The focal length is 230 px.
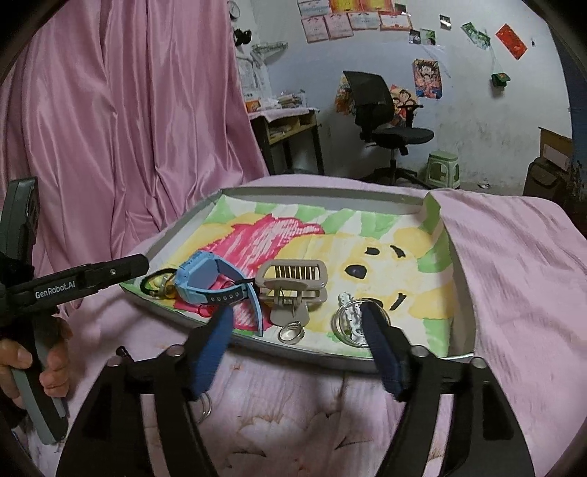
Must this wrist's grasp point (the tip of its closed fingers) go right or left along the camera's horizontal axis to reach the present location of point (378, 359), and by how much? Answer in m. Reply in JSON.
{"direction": "right", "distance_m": 0.035}

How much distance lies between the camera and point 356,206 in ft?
1.076

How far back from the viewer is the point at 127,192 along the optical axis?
632 mm

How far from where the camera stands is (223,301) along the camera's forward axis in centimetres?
19.8

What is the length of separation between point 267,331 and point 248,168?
859mm

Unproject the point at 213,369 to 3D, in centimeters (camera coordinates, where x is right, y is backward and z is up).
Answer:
(-3.3, -7.8, -5.0)

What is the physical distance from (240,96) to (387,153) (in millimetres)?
1446

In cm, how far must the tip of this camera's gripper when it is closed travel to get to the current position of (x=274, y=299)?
5.3

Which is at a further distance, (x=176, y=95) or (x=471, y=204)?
(x=176, y=95)

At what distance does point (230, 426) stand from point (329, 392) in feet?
0.243

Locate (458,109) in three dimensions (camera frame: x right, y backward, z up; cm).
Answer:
(141.5, -128.3, 118.7)

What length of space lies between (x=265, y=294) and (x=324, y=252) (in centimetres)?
9.9

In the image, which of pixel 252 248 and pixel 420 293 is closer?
pixel 420 293

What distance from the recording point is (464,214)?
11.82 inches

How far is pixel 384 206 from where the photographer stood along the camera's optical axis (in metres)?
0.315

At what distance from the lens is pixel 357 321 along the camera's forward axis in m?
0.176

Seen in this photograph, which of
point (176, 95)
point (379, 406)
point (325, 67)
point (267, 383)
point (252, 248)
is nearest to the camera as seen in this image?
point (379, 406)

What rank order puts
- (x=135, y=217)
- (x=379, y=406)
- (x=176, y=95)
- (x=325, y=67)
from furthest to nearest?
1. (x=325, y=67)
2. (x=176, y=95)
3. (x=135, y=217)
4. (x=379, y=406)

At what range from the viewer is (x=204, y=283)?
20.8cm

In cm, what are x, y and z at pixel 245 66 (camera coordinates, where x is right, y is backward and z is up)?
(-38.0, -129.7, 139.1)

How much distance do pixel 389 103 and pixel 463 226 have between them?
1.656 meters

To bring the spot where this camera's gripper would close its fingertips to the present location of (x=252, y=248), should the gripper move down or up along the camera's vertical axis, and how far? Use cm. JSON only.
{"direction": "up", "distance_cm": 3.5}

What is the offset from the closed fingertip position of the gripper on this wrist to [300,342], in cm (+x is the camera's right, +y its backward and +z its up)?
(0.3, -4.0, -4.0)

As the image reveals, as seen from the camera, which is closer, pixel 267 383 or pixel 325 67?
pixel 267 383

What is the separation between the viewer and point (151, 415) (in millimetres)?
107

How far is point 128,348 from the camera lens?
16.0 centimetres

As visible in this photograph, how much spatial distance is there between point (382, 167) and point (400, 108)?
0.582 m
